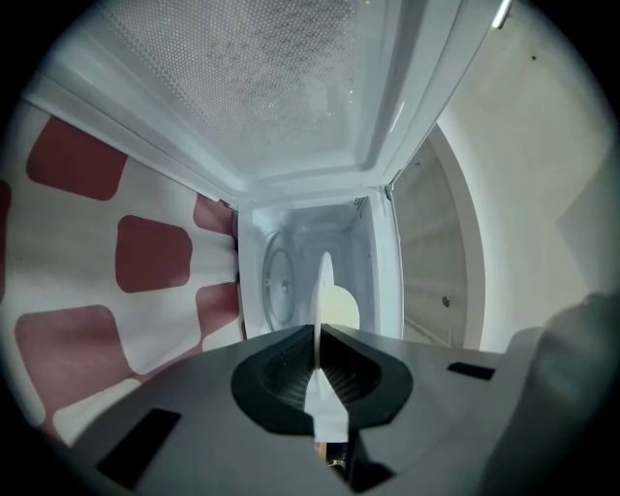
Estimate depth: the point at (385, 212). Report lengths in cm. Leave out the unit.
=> 18.8
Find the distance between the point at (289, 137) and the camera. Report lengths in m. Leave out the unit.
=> 0.107
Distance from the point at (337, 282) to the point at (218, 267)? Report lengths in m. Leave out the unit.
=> 0.337
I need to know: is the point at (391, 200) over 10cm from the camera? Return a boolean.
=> True
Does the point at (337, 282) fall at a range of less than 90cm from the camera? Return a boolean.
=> True
